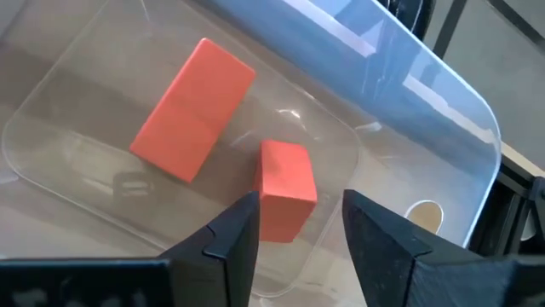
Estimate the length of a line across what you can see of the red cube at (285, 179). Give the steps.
Physical size ≈ 5.6 cm
Endpoints: (285, 142), (285, 242)
Size in pixels = 242 − 142 = 100 px
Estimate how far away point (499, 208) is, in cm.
20.2
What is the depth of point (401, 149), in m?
0.19
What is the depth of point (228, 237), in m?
0.07
